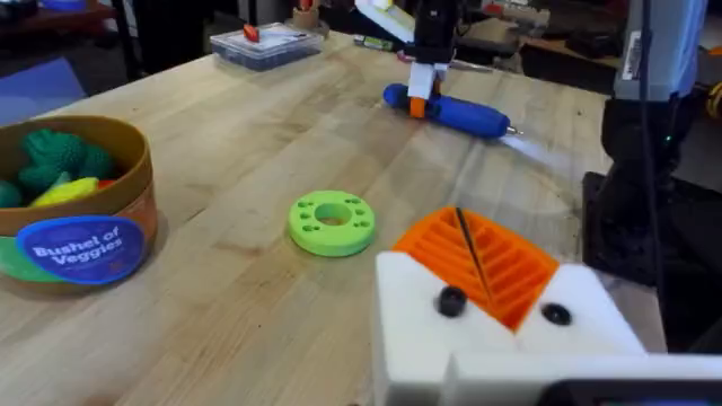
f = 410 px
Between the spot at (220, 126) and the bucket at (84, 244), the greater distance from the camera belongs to the spot at (220, 126).
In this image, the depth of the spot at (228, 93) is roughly 670 mm.
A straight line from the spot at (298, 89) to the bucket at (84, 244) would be 487 mm long.
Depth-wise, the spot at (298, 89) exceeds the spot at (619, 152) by 291 mm.
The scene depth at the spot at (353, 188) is 492 mm.
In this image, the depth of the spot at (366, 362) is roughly 310 mm.
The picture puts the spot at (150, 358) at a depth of 294 mm.
